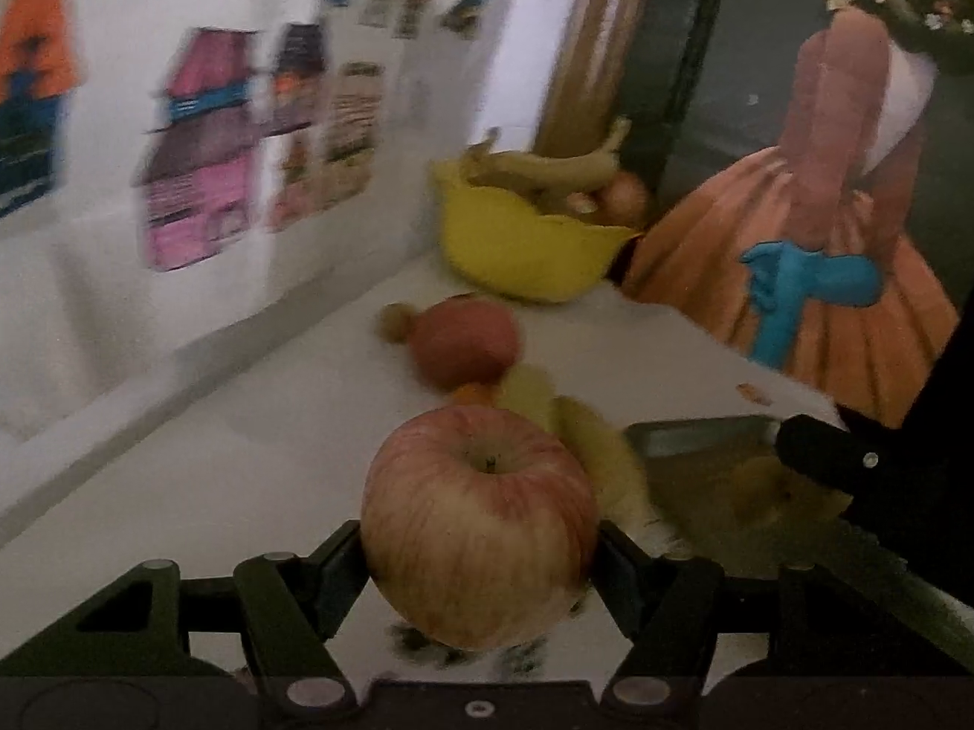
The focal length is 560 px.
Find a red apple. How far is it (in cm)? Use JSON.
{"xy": [479, 511], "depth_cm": 11.9}
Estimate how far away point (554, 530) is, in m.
0.12
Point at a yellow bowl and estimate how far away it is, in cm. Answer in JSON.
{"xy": [512, 249], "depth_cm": 46.7}
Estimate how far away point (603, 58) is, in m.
0.53
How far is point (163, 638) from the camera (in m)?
0.07
